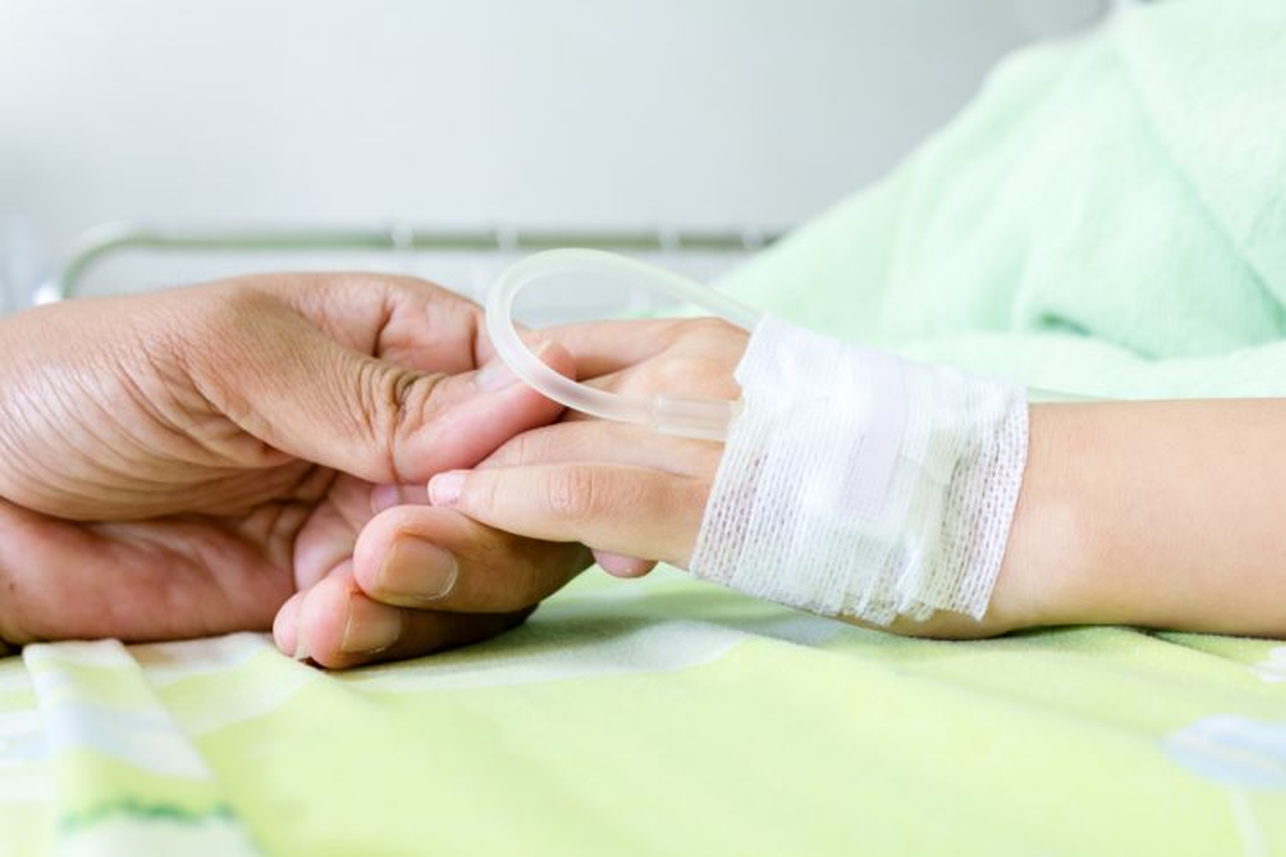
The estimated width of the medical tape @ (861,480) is 52 mm.
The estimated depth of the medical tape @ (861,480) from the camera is 320 mm.
